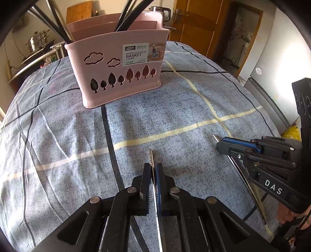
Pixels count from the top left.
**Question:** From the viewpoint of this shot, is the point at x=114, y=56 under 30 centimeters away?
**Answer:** yes

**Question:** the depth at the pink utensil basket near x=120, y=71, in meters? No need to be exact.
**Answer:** 0.15 meters

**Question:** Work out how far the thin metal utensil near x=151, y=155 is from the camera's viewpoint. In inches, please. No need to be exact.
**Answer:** 5 inches

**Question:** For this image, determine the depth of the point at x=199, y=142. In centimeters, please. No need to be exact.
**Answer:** 15 centimeters

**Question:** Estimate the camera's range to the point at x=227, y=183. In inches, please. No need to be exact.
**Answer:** 5 inches

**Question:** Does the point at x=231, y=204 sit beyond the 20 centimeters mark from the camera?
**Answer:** no

